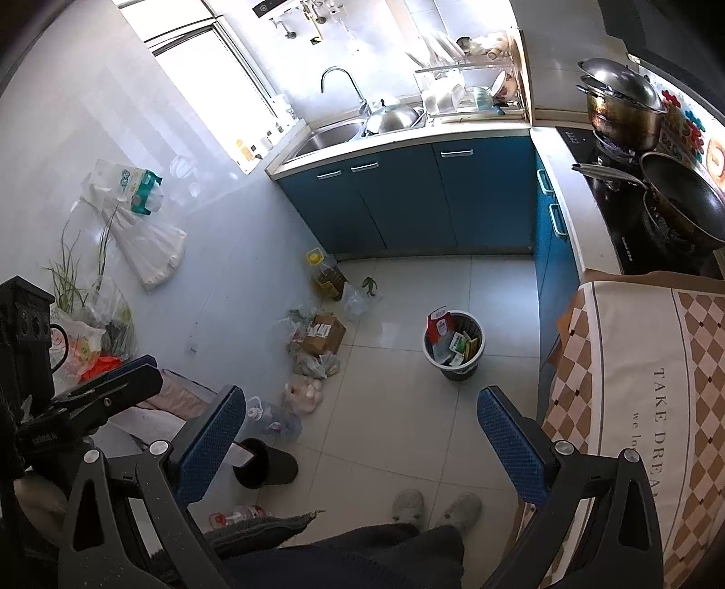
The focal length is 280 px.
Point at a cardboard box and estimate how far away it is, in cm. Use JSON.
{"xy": [326, 334], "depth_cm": 142.7}
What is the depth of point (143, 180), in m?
0.626
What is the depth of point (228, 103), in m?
1.061
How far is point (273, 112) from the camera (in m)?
1.367
